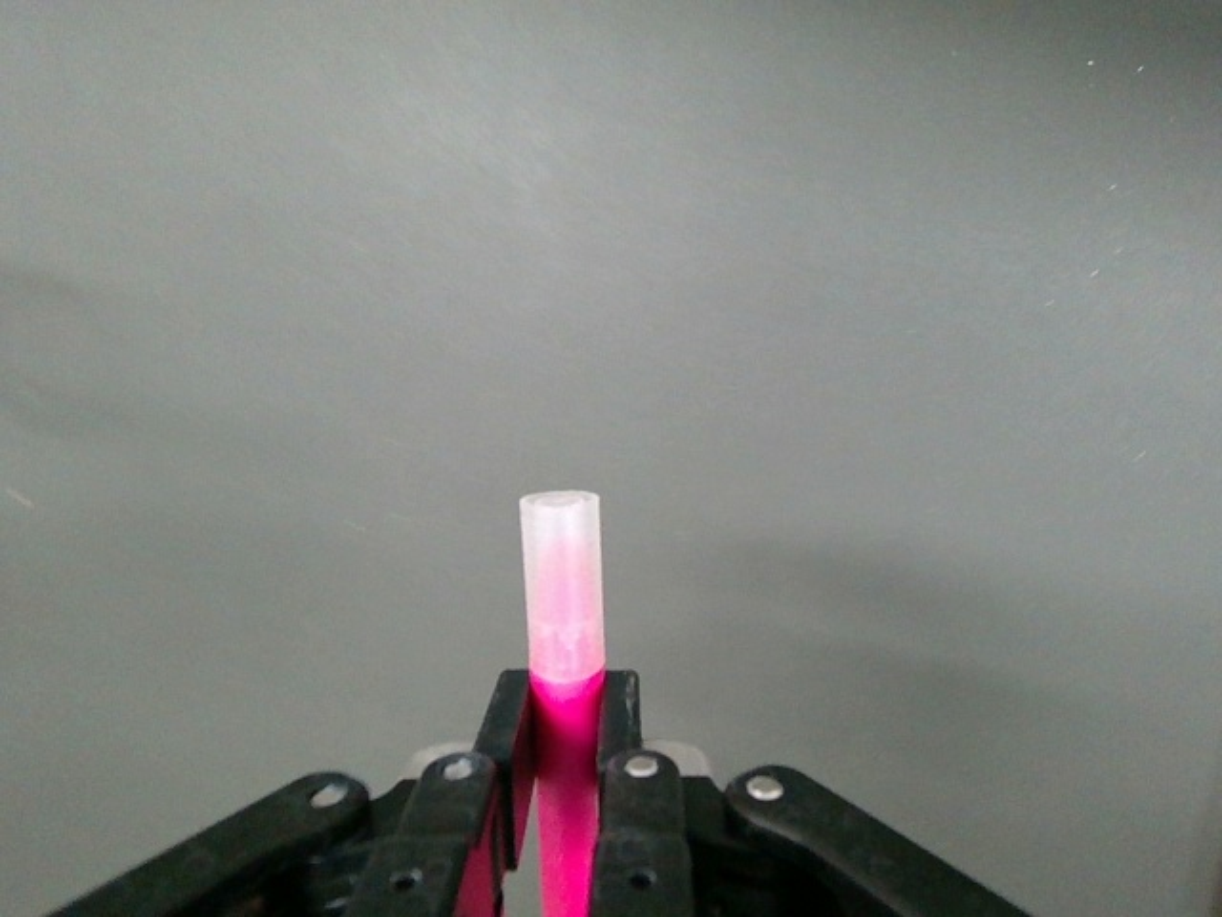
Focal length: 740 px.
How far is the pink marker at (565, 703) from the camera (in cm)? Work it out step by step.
Real size ~ 1.3 cm
Edge pixels: (533, 705), (598, 702)
Apparent size = sqrt((598 - 533)**2 + (705 - 702)**2) = 65 px
Depth = focal length * real size / apparent size = 740 * 1.3 / 65 = 14.8 cm
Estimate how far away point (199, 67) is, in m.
0.394
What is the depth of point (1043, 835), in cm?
41.1
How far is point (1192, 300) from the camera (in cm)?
35.6
